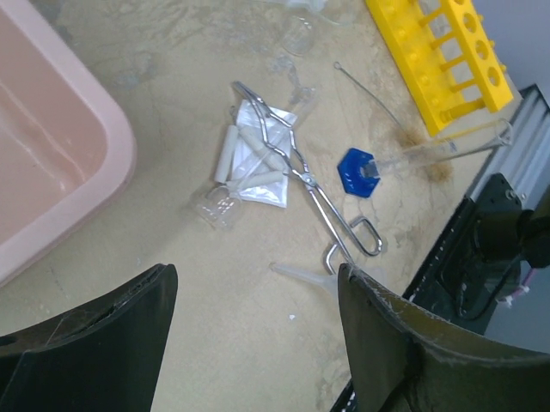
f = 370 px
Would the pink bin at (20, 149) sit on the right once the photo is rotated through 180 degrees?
yes

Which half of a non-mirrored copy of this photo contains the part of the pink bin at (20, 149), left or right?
left

